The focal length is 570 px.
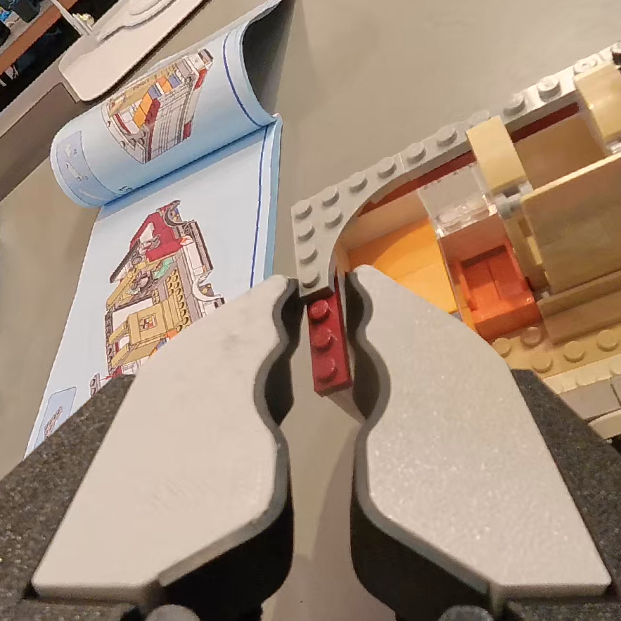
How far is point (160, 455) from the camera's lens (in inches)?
3.13

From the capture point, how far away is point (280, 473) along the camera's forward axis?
0.076 meters

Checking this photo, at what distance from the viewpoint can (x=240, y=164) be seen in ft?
0.961

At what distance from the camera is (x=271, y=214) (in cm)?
26.3

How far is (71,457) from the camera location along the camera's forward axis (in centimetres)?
7.9

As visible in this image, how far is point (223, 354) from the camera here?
0.100 m

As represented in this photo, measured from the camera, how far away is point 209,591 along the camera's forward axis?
67 mm

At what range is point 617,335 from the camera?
13.5 centimetres

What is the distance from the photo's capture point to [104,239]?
12.85 inches
